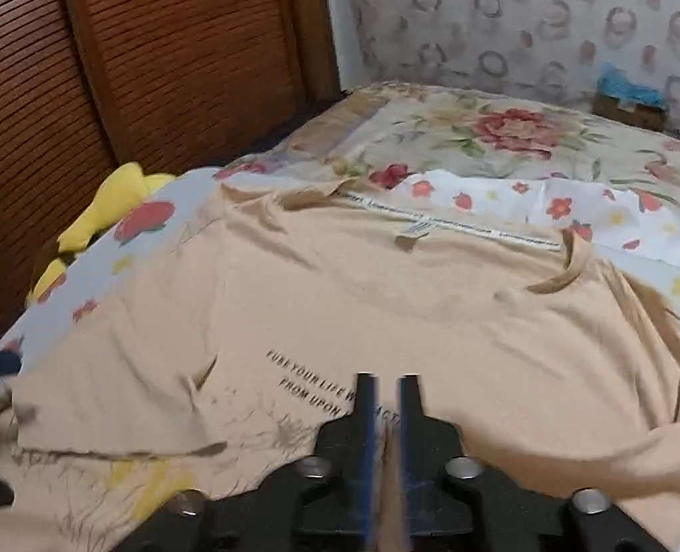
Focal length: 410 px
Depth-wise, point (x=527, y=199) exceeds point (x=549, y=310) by 43.6 cm.
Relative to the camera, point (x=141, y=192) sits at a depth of 58.7 cm.
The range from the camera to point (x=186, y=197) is 36.4 cm.
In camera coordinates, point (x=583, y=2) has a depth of 123.4 cm.
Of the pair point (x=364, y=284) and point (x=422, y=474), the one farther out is point (x=364, y=284).
